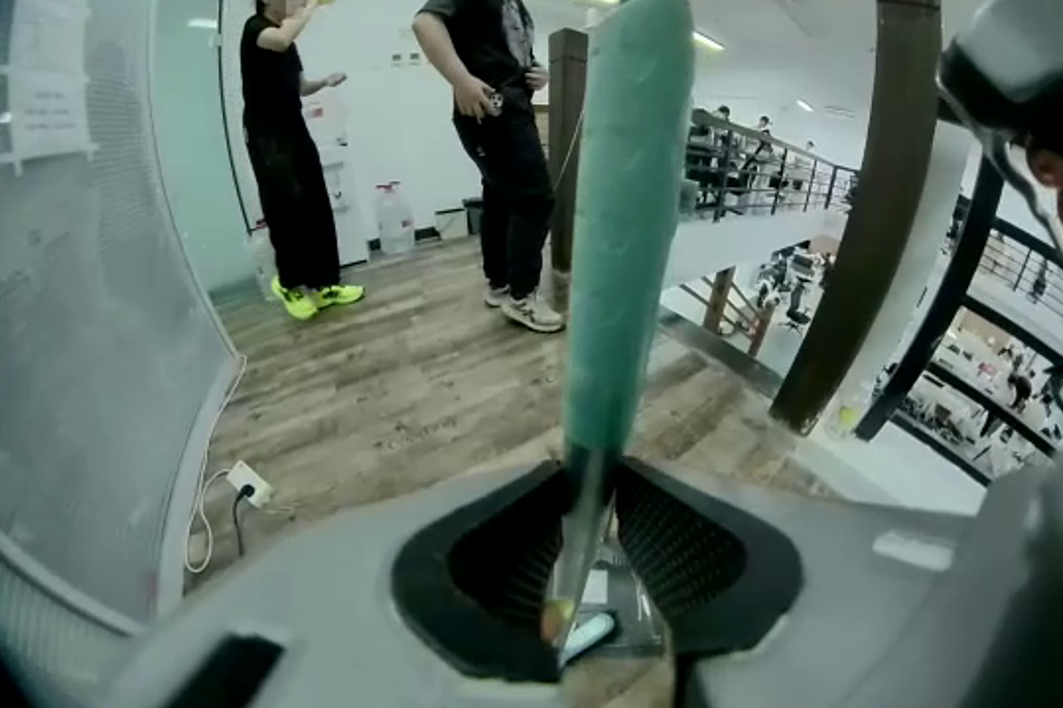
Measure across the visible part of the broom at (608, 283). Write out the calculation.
Physical span ≈ 2.3 cm
Edges: (573, 280), (662, 288)
Span in the image = √((662 − 573)² + (288 − 280)²) = 89 px
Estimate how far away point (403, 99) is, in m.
1.801
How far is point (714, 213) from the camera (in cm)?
280.6
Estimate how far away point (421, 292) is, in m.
1.582
